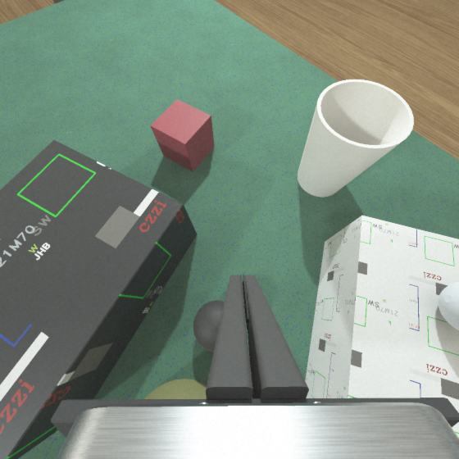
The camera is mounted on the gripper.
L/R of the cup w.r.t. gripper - Right
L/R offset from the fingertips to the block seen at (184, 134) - Left by 2 in
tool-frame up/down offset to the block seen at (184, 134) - Up by 3 in
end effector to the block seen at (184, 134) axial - 6 in
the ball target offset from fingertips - Left by 1 in, then down by 2 in, then forward by 0 in
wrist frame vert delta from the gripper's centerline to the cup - Up by 4 in
